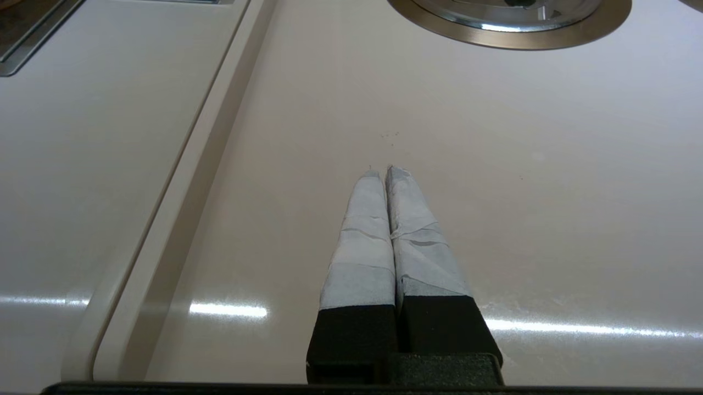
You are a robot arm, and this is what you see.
(1) How much farther from the viewer is the spot at (612, 31) than the spot at (180, 374)? Round it. Don't use digits.
Solution: Twenty centimetres
(2) distance from the spot at (612, 31) to the countertop well seen at (511, 41)? Round it. Don't use digits.
Solution: Twelve centimetres
(3) What's the depth to the countertop well seen at (511, 41)? Round it. Don't use digits.
Solution: Forty centimetres
